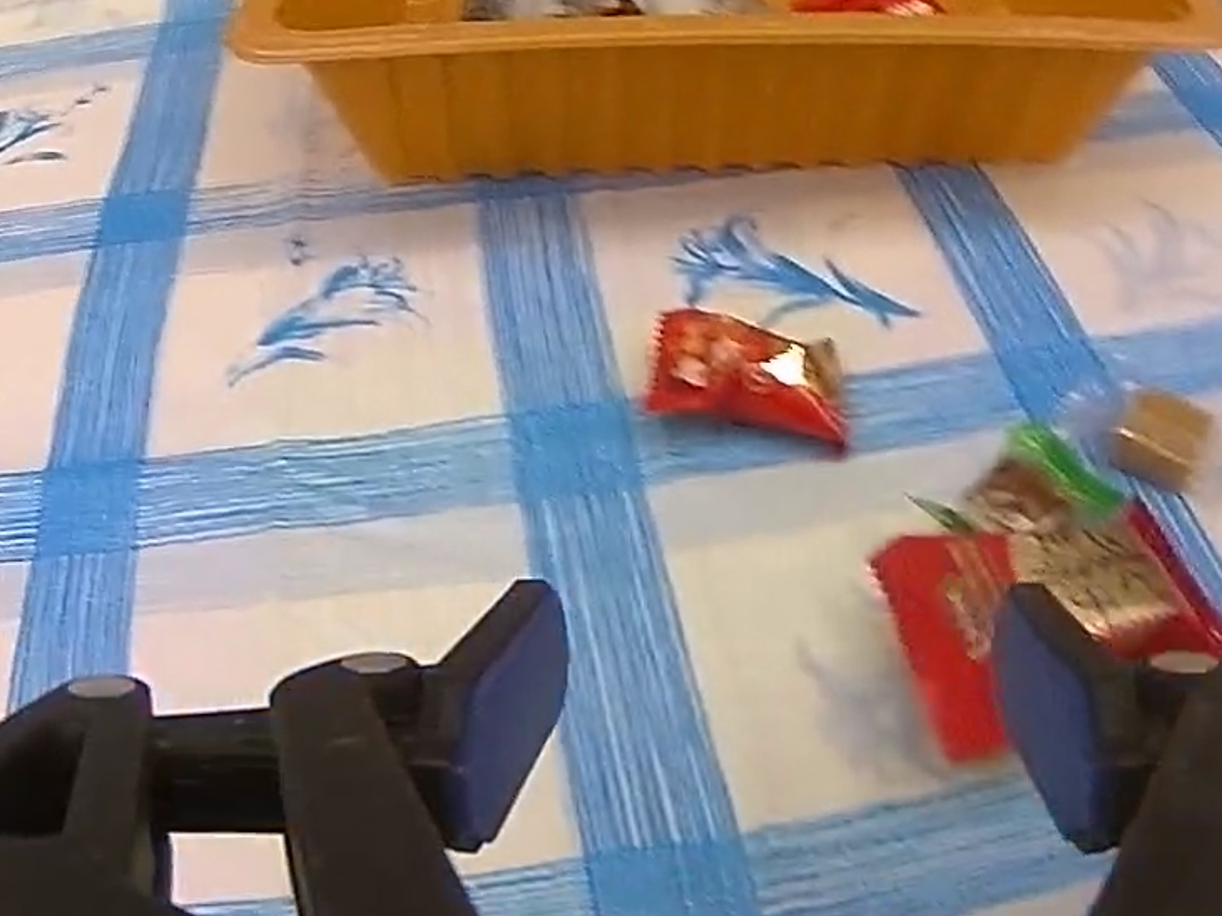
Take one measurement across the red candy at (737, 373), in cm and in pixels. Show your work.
Real span ~ 4.5 cm
Edges: (647, 356), (839, 394)
Apparent span = sqrt((839 - 647)**2 + (394 - 356)**2) = 196 px
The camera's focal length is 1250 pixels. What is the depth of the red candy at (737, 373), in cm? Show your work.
Distance from the camera = focal length * real span / apparent span = 1250 * 4.5 / 196 = 28.7 cm
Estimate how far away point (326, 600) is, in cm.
24.2
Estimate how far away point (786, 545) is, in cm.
26.3
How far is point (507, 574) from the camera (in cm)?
25.2
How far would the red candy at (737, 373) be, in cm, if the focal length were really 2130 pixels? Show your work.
Distance from the camera = focal length * real span / apparent span = 2130 * 4.5 / 196 = 48.9 cm
